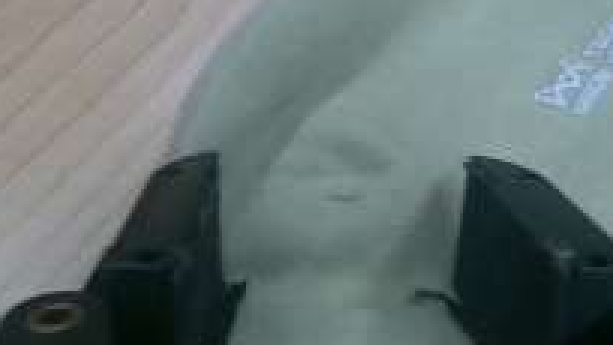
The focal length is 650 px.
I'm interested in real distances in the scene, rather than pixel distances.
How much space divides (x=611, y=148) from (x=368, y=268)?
0.04 m

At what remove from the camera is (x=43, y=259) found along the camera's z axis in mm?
111

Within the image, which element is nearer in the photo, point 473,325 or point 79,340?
point 79,340

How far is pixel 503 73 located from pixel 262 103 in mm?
41

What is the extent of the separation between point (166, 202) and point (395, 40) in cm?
5.2

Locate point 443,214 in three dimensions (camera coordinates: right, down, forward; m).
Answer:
(0.020, 0.006, 0.098)

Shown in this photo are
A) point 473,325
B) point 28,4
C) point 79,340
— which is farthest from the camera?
point 28,4

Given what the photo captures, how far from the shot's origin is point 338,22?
0.349ft

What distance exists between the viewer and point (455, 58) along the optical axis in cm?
11.2

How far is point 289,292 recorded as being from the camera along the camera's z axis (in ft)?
0.31

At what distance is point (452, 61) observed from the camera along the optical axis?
0.365 feet

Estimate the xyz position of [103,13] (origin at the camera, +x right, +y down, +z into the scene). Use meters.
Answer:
(-0.042, -0.033, 0.135)

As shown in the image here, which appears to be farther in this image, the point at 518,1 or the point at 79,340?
the point at 518,1

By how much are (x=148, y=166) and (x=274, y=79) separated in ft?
0.11

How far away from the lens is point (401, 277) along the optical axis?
95 mm

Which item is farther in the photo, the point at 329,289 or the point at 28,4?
the point at 28,4

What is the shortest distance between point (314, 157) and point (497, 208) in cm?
3.0

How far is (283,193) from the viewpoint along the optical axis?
0.10m

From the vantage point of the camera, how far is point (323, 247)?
0.10 meters

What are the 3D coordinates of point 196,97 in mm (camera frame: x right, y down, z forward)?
(-18, -12, 104)

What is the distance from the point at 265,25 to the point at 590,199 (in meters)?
0.06

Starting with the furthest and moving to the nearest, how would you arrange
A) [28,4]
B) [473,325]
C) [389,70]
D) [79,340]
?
[28,4] → [389,70] → [473,325] → [79,340]

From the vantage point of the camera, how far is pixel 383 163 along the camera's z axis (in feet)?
0.33
